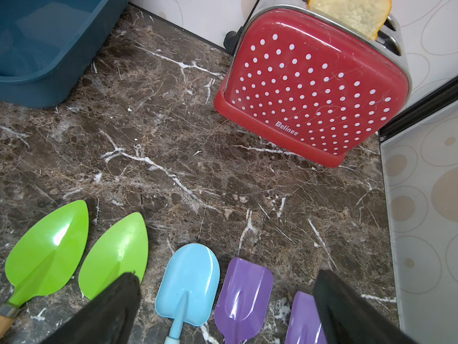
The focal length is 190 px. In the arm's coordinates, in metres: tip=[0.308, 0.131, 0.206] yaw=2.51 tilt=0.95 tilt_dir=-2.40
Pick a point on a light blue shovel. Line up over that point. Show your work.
Light blue shovel: at (191, 277)
Where the gripper would land: (191, 276)
Offset right in the picture ≈ -0.001 m
Offset up in the picture ≈ -0.001 m
Picture right, in the arm's axes = (cos(yaw), sin(yaw)) = (cos(2.51), sin(2.51)) = (-0.807, 0.590)
Picture up, in the arm's axes = (-sin(yaw), cos(yaw)) = (-0.590, -0.807)
Move = offset right * picture right + offset up * picture up = -0.001 * (-0.807, 0.590) + (-0.001) * (-0.590, -0.807) = (0.001, 0.000) m
Target = tip + move = (0.308, 0.131) + (0.001, 0.000) = (0.309, 0.131) m
Distance to move = sqrt(0.001^2 + 0.000^2) = 0.001 m
Lined up before moving (within 0.02 m)? 0.001 < 0.02, so yes
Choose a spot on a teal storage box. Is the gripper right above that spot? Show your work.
Teal storage box: at (13, 86)
Where the gripper would land: (191, 276)
Offset right in the picture ≈ -0.241 m
Offset up in the picture ≈ 0.193 m
Picture right, in the arm's axes = (cos(yaw), sin(yaw)) = (cos(2.51), sin(2.51)) = (-0.807, 0.590)
Picture up, in the arm's axes = (-sin(yaw), cos(yaw)) = (-0.590, -0.807)
Move = offset right * picture right + offset up * picture up = -0.241 * (-0.807, 0.590) + 0.193 * (-0.590, -0.807) = (0.081, -0.298) m
Target = tip + move = (0.308, 0.131) + (0.081, -0.298) = (0.389, -0.167) m
Distance to move = sqrt(0.081^2 + (-0.298)^2) = 0.309 m
Lined up (within 0.02 m)? 0.309 >= 0.02, so no
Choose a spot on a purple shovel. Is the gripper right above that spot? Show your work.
Purple shovel: at (243, 289)
Where the gripper would land: (191, 276)
Offset right in the picture ≈ 0.069 m
Offset up in the picture ≈ -0.014 m
Picture right, in the arm's axes = (cos(yaw), sin(yaw)) = (cos(2.51), sin(2.51)) = (-0.807, 0.590)
Picture up, in the arm's axes = (-sin(yaw), cos(yaw)) = (-0.590, -0.807)
Move = offset right * picture right + offset up * picture up = 0.069 * (-0.807, 0.590) + (-0.014) * (-0.590, -0.807) = (-0.047, 0.052) m
Target = tip + move = (0.308, 0.131) + (-0.047, 0.052) = (0.261, 0.183) m
Distance to move = sqrt((-0.047)^2 + 0.052^2) = 0.070 m
Lined up (within 0.02 m)? 0.070 >= 0.02, so no
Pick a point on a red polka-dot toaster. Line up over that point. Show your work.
Red polka-dot toaster: at (310, 95)
Where the gripper would land: (191, 276)
Offset right in the picture ≈ 0.141 m
Offset up in the picture ≈ 0.222 m
Picture right, in the arm's axes = (cos(yaw), sin(yaw)) = (cos(2.51), sin(2.51)) = (-0.807, 0.590)
Picture up, in the arm's axes = (-sin(yaw), cos(yaw)) = (-0.590, -0.807)
Move = offset right * picture right + offset up * picture up = 0.141 * (-0.807, 0.590) + 0.222 * (-0.590, -0.807) = (-0.245, -0.096) m
Target = tip + move = (0.308, 0.131) + (-0.245, -0.096) = (0.063, 0.035) m
Distance to move = sqrt((-0.245)^2 + (-0.096)^2) = 0.263 m
Lined up before moving (within 0.02 m)? 0.263 >= 0.02, so no
